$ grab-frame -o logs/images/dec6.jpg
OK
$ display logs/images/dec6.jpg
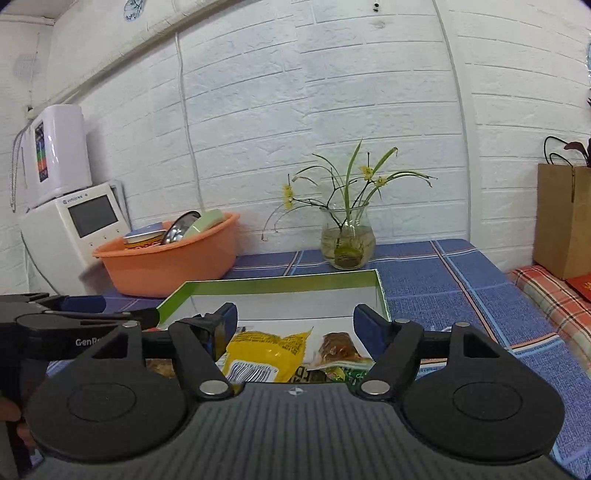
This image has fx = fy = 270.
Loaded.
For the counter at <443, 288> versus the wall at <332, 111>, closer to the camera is the counter.
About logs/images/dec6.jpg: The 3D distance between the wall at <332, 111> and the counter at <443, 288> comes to 42.7 cm.
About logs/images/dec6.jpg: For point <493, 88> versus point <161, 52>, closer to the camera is point <493, 88>.
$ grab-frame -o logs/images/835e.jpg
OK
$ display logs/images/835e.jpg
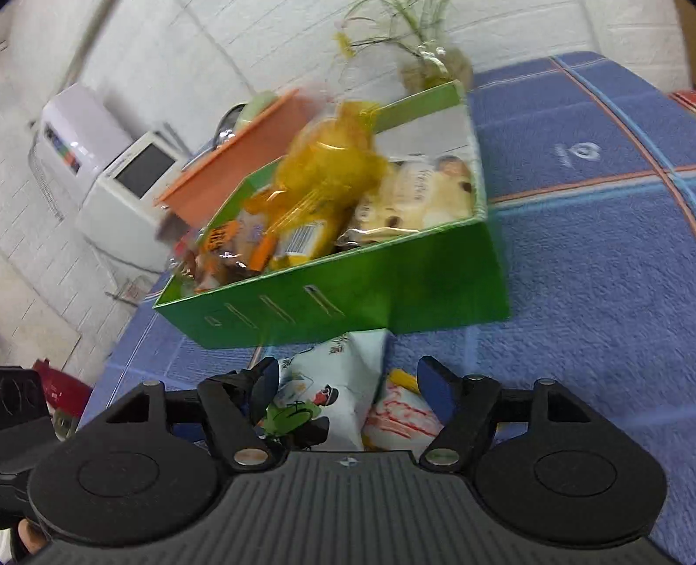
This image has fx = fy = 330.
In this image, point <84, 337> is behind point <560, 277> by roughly 71.1 cm.
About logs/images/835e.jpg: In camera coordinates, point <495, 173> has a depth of 24.0 cm.
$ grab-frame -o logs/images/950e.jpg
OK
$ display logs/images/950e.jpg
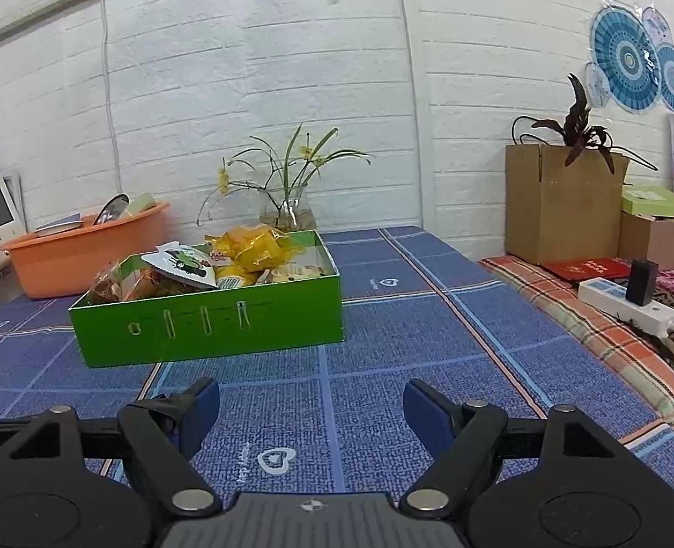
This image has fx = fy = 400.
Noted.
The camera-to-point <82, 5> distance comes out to 63.7 cm.
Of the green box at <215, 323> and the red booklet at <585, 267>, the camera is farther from the red booklet.
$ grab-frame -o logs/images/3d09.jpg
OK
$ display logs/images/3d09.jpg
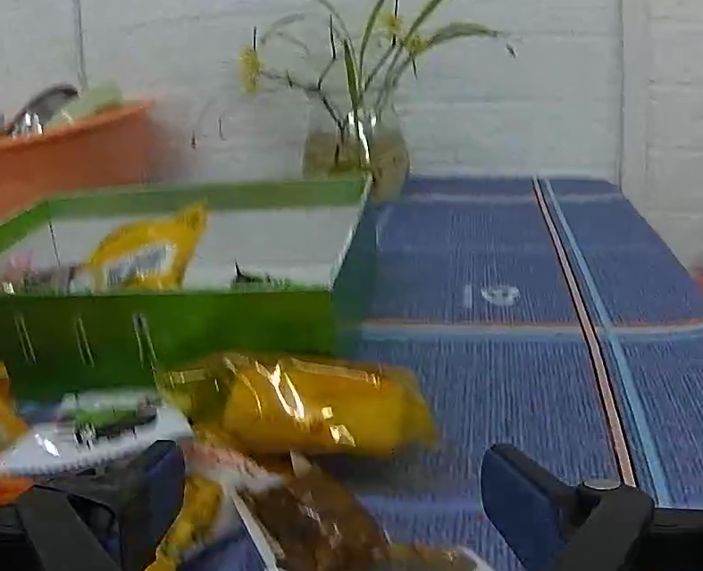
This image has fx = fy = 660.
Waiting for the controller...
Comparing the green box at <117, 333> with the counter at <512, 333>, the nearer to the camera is the green box.
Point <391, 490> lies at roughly 26.9 cm from the camera.
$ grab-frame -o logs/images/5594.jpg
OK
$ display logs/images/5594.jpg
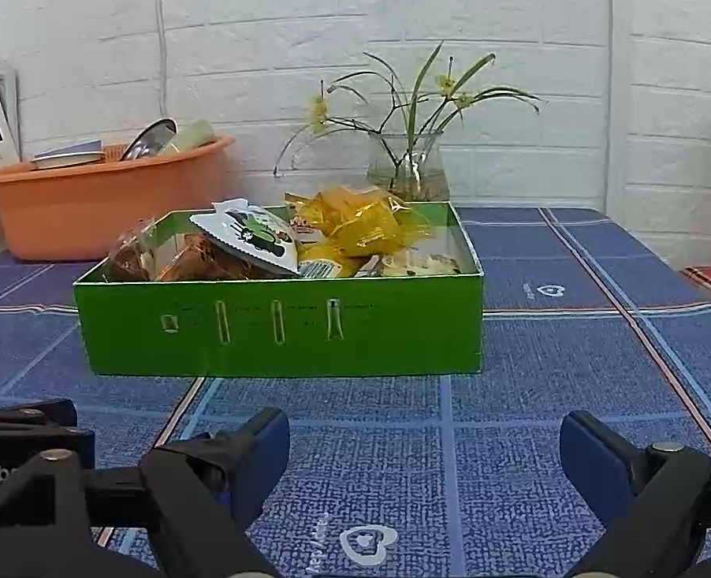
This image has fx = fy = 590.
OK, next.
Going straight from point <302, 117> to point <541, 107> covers 34.5 cm.
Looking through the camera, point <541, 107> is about 78.2 cm away.
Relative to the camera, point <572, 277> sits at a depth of 54.2 cm.
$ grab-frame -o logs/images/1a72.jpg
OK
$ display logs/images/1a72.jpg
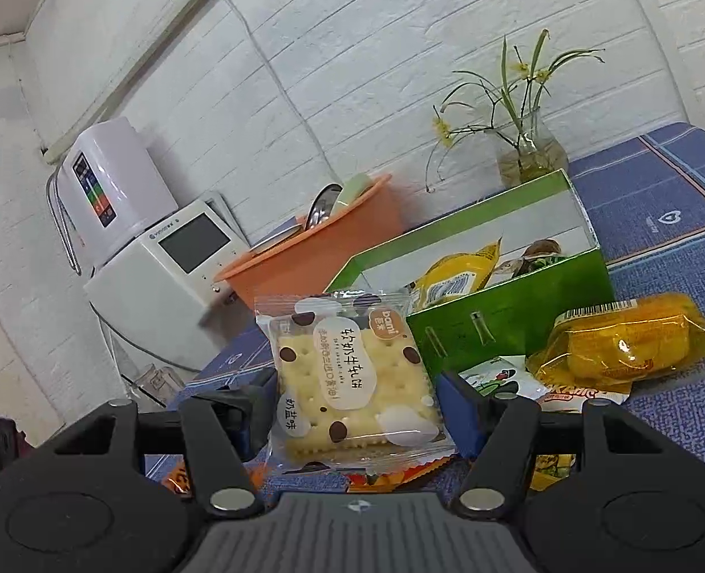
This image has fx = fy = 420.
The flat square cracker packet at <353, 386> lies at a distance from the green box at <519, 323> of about 18.2 cm.
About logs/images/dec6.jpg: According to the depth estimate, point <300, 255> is 64.3 cm from the camera.
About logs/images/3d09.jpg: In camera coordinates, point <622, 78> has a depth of 68.6 cm.
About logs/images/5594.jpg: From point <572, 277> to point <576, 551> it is 36.0 cm.
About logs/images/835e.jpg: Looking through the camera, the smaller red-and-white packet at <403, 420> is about 14.6 cm away.
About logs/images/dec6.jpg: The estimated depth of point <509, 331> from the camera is 25.1 cm.
